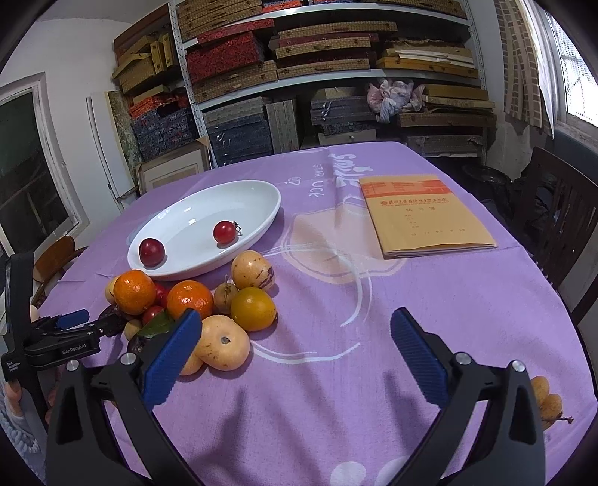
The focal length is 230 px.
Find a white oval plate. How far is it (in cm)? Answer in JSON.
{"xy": [185, 225], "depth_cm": 38.4}
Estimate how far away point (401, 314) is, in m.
0.095
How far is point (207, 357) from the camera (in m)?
0.147
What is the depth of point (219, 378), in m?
0.157
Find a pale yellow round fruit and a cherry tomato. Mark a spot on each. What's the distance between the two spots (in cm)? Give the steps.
Pale yellow round fruit: at (250, 268), depth ≈ 20.2 cm
Cherry tomato: at (225, 231), depth ≈ 28.7 cm
Difference in the image plane ≈ 6.4 cm
Depth difference = 28.7 - 20.2 = 8.5 cm
Distance = √(difference in the image plane² + depth difference²) = √(6.4² + 8.5²) = 10.6 cm
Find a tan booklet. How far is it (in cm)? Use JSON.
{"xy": [418, 217], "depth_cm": 26.7}
